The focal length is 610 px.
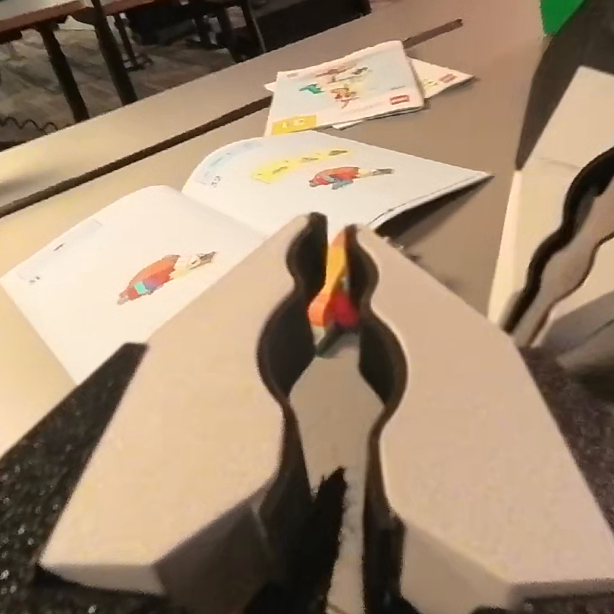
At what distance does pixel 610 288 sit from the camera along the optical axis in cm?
19.1

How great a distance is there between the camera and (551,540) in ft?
0.22

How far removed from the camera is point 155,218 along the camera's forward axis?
0.37m

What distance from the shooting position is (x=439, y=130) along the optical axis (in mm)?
427

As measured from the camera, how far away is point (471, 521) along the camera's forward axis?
0.228ft

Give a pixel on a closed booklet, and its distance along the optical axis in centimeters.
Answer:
(342, 90), 53.0 centimeters

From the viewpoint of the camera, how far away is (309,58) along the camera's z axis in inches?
26.11

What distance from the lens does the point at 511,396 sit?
8.6cm
